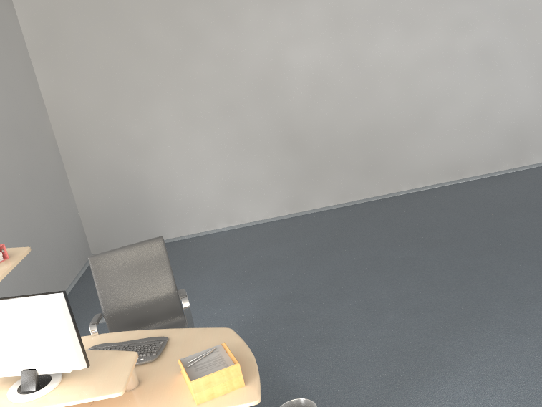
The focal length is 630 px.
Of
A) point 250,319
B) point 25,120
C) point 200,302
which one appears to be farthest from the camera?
point 25,120

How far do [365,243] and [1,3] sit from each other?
432 cm

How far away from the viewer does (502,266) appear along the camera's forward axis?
4961 millimetres

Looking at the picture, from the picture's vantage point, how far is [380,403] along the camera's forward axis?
367 cm

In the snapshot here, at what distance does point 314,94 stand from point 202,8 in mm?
1489

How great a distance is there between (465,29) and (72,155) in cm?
445

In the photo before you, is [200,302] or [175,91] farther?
[175,91]

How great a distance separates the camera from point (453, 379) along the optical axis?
148 inches

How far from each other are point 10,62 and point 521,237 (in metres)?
5.04

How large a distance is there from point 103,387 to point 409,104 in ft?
16.6

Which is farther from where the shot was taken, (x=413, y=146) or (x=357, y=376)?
(x=413, y=146)

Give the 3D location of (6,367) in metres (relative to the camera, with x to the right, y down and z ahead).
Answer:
(-1.20, 0.75, 2.86)

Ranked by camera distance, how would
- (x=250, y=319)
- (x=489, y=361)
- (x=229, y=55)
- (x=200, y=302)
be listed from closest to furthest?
(x=489, y=361) < (x=250, y=319) < (x=200, y=302) < (x=229, y=55)

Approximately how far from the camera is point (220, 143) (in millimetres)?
6994

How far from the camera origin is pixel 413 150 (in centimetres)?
702

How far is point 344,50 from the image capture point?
6.70m

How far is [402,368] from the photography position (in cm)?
396

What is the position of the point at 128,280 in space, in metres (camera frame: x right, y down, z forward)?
(-0.90, 0.48, 3.98)

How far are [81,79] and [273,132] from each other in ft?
7.09

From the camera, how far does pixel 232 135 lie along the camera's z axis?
6.97 m

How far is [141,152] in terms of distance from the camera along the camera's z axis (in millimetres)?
7026

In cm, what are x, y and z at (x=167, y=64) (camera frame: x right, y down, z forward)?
(-111, -149, 674)

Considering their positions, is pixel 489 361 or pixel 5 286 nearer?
pixel 489 361
